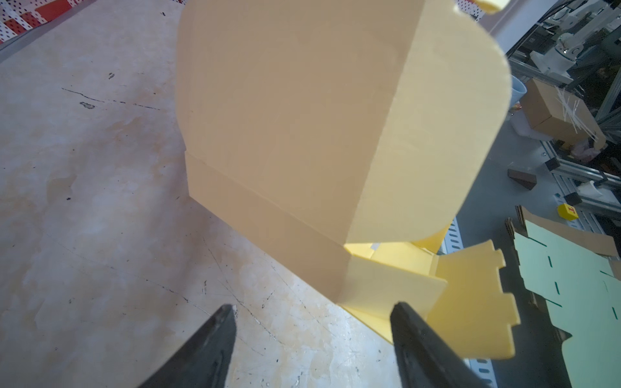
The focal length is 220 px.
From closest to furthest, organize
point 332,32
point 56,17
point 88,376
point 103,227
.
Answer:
point 332,32
point 88,376
point 103,227
point 56,17

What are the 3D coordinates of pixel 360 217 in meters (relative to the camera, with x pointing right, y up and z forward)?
(0.019, -0.010, 0.089)

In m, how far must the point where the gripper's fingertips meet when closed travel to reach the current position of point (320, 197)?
0.048

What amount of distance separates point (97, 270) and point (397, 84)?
14.30 inches

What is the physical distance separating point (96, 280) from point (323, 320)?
27.8 centimetres

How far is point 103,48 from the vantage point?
42.6 centimetres

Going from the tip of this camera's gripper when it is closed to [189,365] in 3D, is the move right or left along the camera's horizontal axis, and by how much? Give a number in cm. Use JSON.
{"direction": "left", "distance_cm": 3.6}

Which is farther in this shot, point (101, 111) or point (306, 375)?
point (101, 111)

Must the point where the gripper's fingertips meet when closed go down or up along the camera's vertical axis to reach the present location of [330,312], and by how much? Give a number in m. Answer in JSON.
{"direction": "down", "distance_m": 0.106}

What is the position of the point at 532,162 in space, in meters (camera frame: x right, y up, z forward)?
(0.604, 0.077, 0.601)

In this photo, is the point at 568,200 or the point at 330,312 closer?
the point at 330,312

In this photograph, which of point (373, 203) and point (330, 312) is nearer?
point (373, 203)

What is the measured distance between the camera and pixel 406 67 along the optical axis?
0.209 ft

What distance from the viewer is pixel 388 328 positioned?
131mm

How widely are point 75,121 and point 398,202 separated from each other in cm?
49.3

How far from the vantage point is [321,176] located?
91mm

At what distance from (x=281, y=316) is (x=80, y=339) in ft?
0.693

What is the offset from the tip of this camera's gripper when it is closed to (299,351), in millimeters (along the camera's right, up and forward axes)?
(-18, -136, 176)

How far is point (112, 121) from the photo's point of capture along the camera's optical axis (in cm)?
35.6

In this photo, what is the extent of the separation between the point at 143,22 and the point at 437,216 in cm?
69.7

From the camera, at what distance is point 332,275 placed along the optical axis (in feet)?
0.369

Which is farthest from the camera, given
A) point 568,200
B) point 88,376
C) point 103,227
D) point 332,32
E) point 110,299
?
point 568,200

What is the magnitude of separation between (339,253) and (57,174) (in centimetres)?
41.5

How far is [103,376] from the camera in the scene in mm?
220

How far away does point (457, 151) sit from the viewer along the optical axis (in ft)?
0.228

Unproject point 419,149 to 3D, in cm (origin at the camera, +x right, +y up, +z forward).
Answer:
(3.5, 1.3, 7.2)

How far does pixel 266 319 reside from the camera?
27.9 cm
